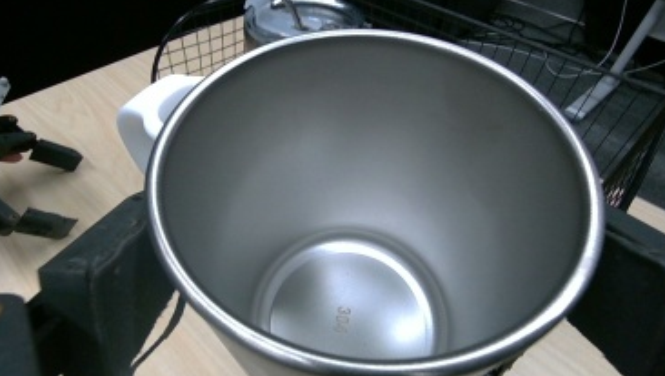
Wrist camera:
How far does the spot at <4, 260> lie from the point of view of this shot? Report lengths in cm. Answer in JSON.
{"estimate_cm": 32.6}

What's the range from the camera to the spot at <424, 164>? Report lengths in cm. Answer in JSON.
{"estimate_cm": 10.8}

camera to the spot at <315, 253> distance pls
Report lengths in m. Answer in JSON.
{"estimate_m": 0.127}

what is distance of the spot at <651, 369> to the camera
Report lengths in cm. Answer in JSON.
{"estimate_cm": 6.5}

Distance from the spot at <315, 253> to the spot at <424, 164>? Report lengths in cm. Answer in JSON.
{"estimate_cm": 4.5}

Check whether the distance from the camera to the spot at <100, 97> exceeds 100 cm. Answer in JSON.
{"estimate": false}

